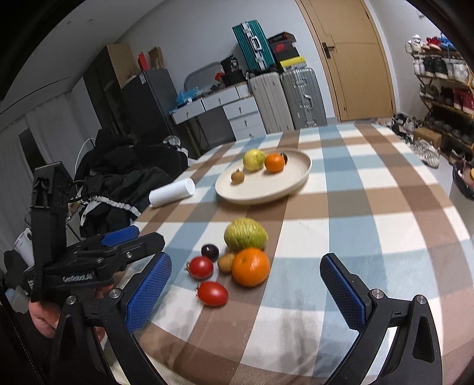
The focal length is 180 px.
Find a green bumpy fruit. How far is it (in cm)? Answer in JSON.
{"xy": [244, 233], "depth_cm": 21.4}
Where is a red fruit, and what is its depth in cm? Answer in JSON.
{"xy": [213, 294], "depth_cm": 17.8}
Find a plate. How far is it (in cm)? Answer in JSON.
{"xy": [260, 186], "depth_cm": 36.7}
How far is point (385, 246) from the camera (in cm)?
16.7
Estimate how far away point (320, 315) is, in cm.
14.2
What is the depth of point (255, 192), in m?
0.357
